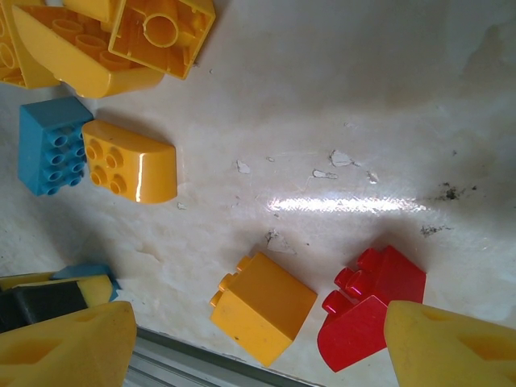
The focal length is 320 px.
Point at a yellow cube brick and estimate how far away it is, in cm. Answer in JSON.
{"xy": [261, 306], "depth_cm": 14.6}
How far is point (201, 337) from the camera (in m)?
0.240
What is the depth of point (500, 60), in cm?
9.0
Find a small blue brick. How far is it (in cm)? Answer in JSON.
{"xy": [52, 145], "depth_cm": 18.6}
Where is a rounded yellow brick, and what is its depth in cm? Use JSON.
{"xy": [129, 161], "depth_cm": 16.4}
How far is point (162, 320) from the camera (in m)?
0.261
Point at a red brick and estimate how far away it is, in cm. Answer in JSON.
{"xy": [371, 302], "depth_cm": 11.0}
